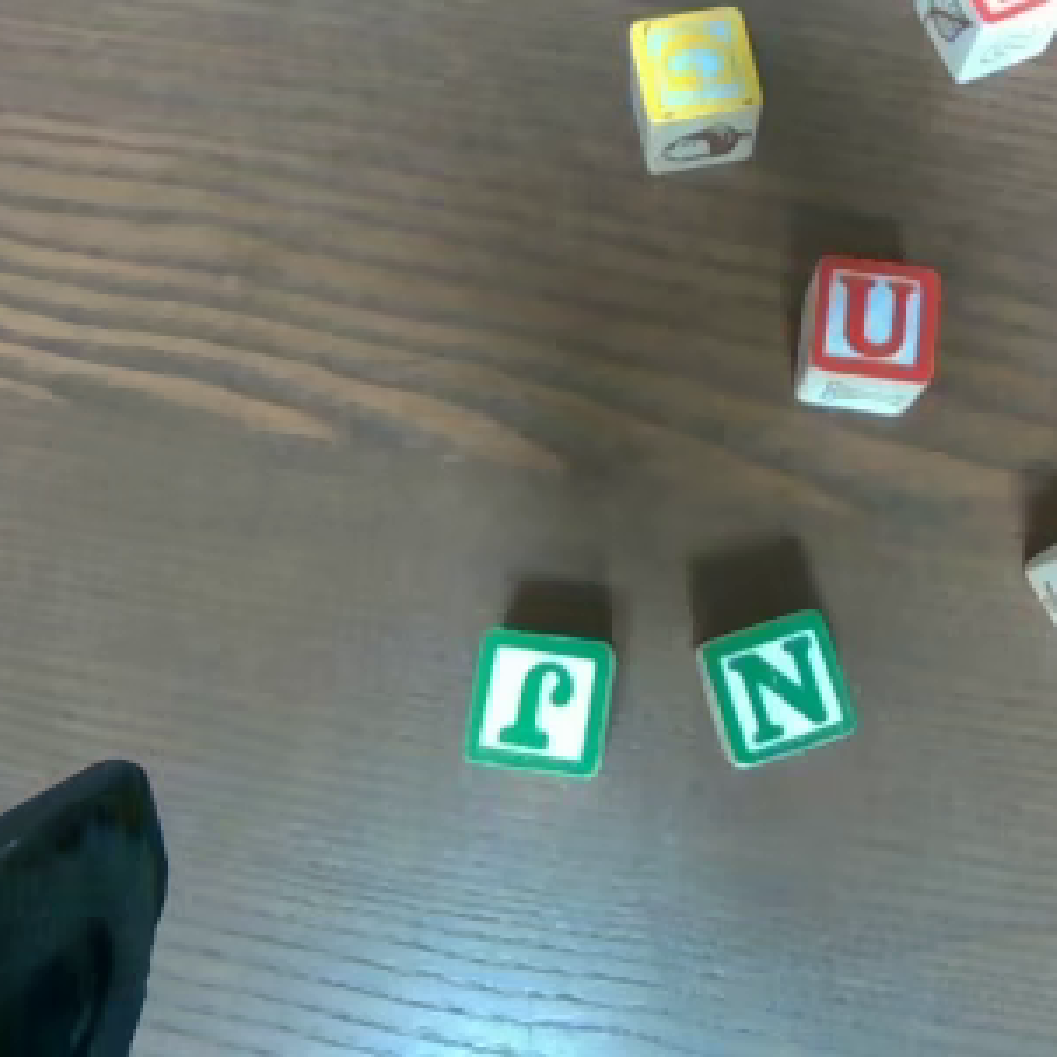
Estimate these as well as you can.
Check whether the green-edged block at (775,677) measures more than 1 cm from side to side. -> yes
